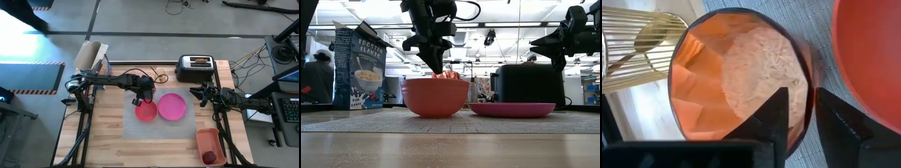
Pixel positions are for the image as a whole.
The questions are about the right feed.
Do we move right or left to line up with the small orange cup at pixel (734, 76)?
Pretty sure it's left.

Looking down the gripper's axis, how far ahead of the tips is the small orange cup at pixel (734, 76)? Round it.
3 cm in the pointing direction.

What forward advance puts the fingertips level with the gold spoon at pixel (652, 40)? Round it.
Around 11 cm forward.

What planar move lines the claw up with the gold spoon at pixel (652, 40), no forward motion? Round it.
Shift 14 cm to the left and 0 cm up.

